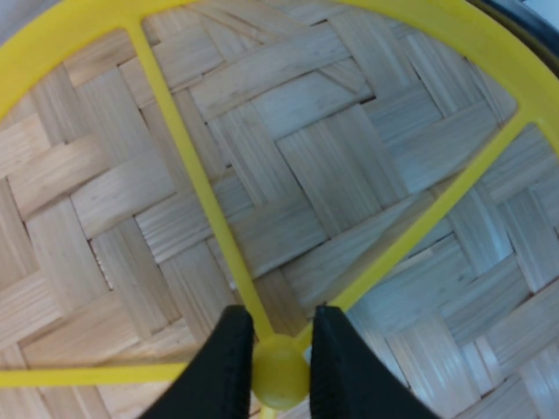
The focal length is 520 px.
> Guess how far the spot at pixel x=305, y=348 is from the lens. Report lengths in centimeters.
11 centimeters
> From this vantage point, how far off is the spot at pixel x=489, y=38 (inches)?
5 inches
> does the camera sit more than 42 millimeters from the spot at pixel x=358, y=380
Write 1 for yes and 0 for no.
1
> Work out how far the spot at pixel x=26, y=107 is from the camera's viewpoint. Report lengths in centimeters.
12 centimeters
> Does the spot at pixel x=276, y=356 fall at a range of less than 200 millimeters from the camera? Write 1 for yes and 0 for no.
1
